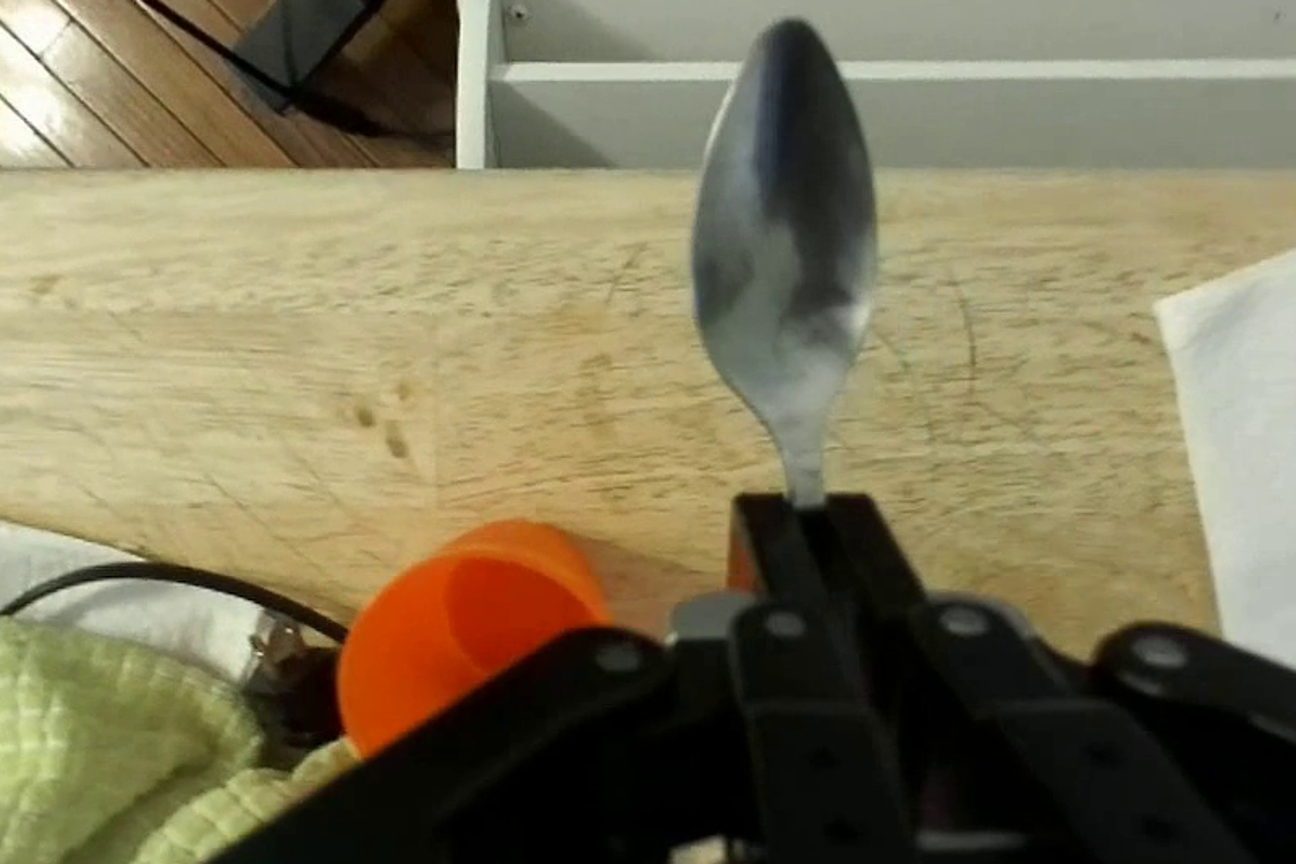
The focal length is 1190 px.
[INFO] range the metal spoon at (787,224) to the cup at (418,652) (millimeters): 222
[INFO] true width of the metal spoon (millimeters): 24
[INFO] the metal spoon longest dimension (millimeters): 62
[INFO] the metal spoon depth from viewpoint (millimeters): 152
